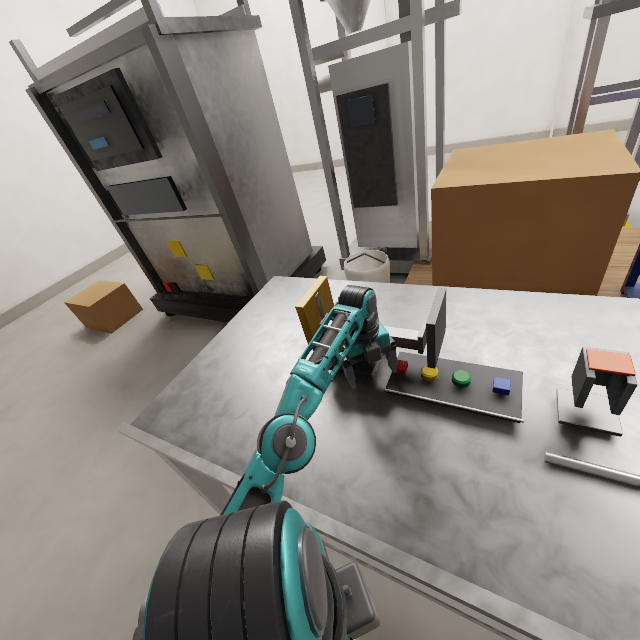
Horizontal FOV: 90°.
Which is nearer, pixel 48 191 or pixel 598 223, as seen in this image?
pixel 598 223

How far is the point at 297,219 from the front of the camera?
2769 millimetres

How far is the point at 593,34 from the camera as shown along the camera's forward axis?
79.87 inches

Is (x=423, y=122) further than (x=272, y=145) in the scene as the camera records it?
No

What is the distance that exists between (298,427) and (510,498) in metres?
0.404

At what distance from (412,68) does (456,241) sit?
3.335 feet

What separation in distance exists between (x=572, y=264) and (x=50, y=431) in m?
3.522

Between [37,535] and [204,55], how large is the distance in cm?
274.6

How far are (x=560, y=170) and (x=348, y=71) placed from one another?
4.679 feet

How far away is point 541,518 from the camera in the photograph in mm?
524

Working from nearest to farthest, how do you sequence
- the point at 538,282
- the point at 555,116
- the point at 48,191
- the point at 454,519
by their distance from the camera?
the point at 454,519
the point at 538,282
the point at 48,191
the point at 555,116

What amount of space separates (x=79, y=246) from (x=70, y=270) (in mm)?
367

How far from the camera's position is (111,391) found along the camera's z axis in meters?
2.443

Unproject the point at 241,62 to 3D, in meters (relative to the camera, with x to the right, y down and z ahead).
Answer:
(-0.501, -1.643, 2.023)

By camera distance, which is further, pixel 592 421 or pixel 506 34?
pixel 506 34

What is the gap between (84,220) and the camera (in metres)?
4.544

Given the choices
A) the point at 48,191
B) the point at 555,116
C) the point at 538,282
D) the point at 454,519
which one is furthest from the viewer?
the point at 555,116

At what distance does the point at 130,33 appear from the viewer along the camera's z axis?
62.68 inches

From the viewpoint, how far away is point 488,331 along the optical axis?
867mm

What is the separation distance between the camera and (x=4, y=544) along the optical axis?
1.661 meters

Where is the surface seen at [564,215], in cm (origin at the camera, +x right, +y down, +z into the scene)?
(125.5, -53.6, 162.7)

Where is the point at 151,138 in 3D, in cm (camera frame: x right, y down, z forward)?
(-101.4, -109.2, 190.8)

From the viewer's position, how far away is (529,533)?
0.512m
